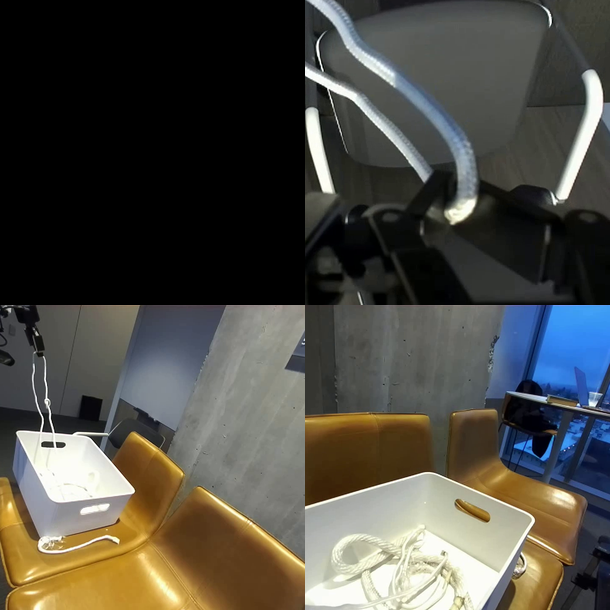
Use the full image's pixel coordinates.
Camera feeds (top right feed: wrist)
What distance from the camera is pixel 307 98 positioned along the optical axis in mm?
849

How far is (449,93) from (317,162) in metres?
0.361

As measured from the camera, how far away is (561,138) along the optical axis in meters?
1.677

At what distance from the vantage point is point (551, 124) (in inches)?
67.52

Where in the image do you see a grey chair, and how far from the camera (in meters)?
(474,62), 1.011 meters

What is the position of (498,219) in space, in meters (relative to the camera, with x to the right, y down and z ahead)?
(0.012, 0.021, 0.150)

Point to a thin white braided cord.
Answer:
(374,60)

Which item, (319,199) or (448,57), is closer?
(319,199)

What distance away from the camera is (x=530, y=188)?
114.0 cm

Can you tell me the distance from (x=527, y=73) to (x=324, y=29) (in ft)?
1.536

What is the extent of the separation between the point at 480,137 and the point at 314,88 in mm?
480

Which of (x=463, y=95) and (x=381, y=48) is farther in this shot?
(x=463, y=95)

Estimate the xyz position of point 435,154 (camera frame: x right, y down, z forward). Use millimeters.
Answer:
(-59, 5, 1221)

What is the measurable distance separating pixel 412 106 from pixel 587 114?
381 mm

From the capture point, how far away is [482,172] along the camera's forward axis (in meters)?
1.531

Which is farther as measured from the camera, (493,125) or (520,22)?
(493,125)

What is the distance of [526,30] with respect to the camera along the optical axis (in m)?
0.975

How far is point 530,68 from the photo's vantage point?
105.1 cm

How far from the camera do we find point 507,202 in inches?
5.81
